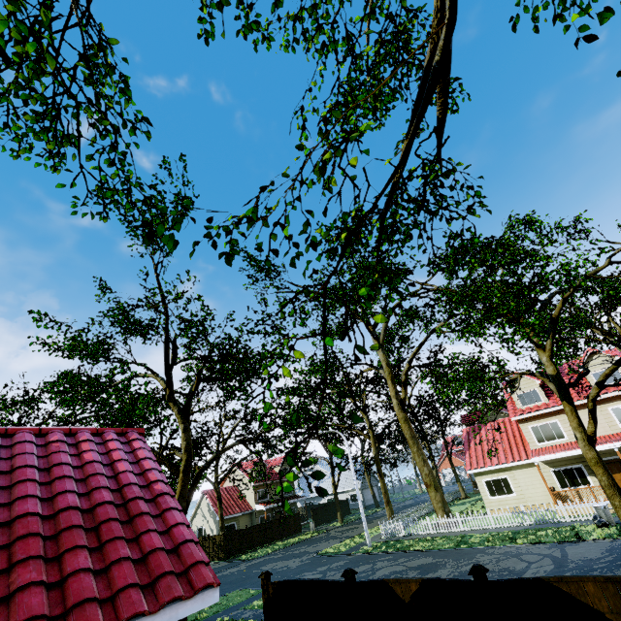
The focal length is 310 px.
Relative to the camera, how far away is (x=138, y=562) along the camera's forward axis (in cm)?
505

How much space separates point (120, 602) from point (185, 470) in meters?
6.90

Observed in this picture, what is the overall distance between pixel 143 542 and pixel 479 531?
23.7 meters

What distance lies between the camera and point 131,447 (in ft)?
25.2

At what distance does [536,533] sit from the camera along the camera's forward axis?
17594mm

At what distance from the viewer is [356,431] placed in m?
36.9

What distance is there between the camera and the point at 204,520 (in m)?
39.4

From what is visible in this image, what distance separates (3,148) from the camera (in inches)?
369

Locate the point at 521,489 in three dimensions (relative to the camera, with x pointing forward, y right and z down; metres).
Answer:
(23.78, 16.16, 13.71)

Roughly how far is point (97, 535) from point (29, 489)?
1.48m

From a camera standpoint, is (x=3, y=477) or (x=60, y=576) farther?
(x=3, y=477)

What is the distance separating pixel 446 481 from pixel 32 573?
82759 millimetres

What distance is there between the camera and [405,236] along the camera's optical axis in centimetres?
542

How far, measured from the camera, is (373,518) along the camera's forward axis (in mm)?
38594

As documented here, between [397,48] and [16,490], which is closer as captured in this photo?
[16,490]

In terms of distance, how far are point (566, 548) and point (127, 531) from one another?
1948 cm

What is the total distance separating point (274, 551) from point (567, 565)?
84.3 ft

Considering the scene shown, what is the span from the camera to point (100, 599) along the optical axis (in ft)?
14.1

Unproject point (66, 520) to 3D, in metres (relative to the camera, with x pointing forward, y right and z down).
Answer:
(5.13, -4.03, 3.47)

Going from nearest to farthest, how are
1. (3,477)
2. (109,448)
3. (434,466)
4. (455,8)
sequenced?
(455,8)
(3,477)
(109,448)
(434,466)

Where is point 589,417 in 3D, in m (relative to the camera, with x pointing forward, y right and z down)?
(9.98, 8.96, 3.45)

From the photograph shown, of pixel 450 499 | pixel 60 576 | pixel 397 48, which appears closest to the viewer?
pixel 60 576

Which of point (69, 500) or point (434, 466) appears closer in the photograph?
point (69, 500)
